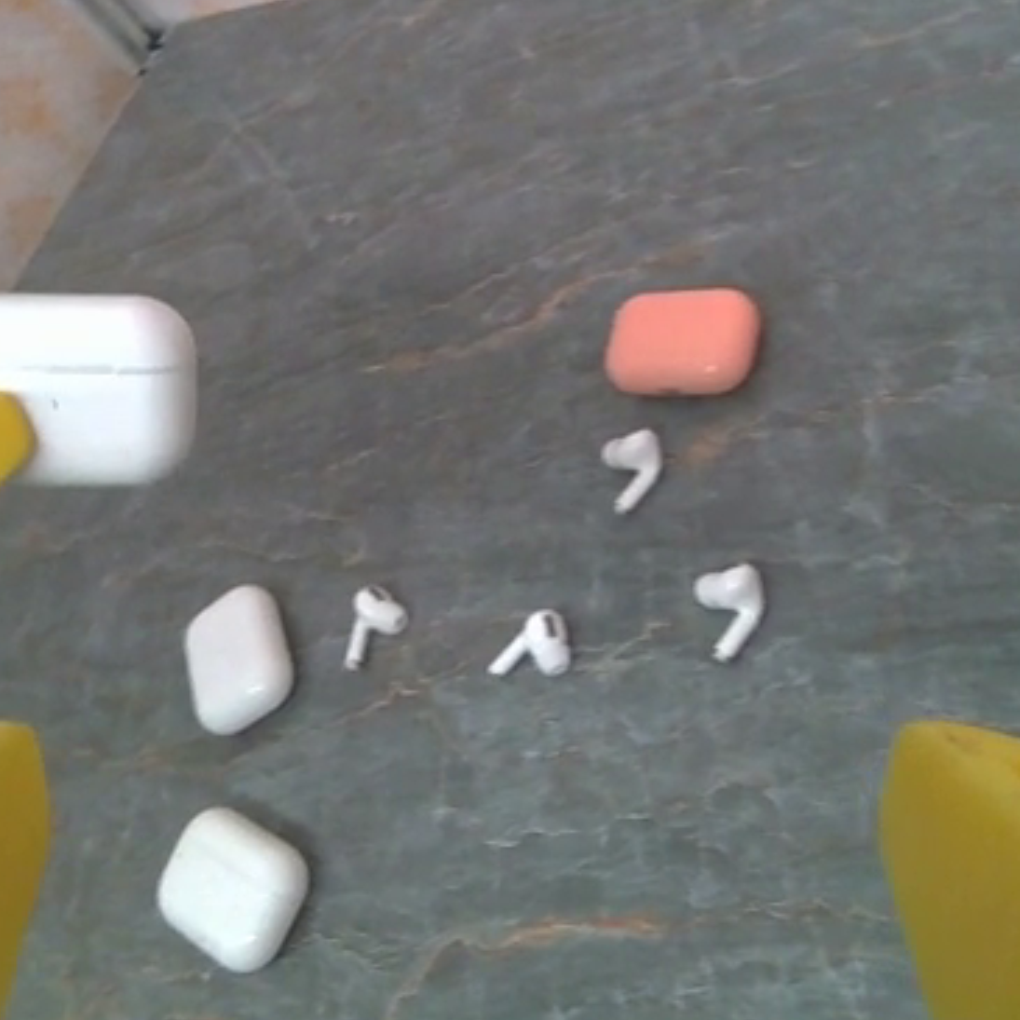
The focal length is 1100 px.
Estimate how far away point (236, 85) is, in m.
0.776
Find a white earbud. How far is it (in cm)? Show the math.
Pixel: (736, 591)
Opposite edges: (724, 572), (745, 644)
Apparent span = √((745 − 724)² + (644 − 572)²) = 75 px
Physical span ≈ 2.5 cm
Depth = focal length × physical span / apparent span = 1100 × 2.5 / 75 = 36.7 cm
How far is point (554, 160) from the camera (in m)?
0.555
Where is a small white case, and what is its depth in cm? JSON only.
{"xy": [233, 887], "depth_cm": 39.2}
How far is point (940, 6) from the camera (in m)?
0.484
